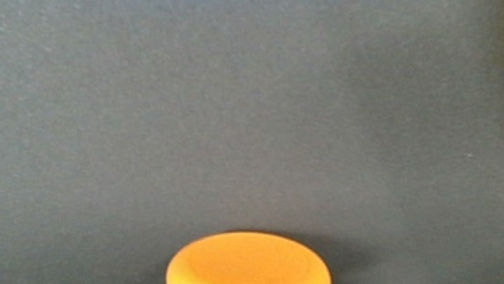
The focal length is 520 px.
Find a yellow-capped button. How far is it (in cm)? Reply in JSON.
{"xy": [250, 281], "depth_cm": 11.9}
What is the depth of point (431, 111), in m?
0.13
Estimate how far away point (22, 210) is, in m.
0.14
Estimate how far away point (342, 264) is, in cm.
14.4
